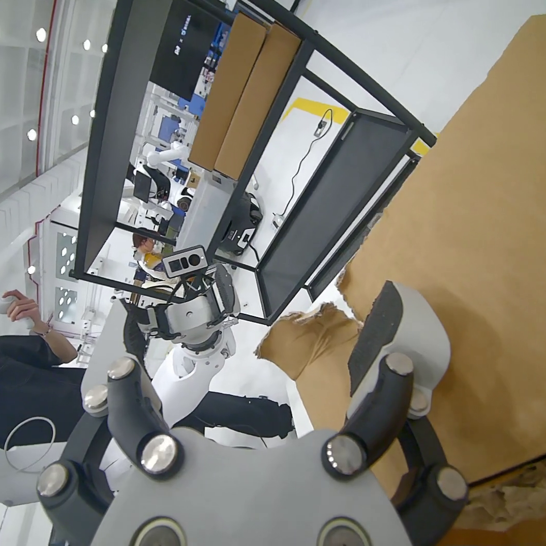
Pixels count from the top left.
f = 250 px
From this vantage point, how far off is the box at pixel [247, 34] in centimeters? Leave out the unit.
47.9
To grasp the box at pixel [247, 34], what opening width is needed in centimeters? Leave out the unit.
6.8
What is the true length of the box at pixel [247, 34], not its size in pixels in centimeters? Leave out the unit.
32.4
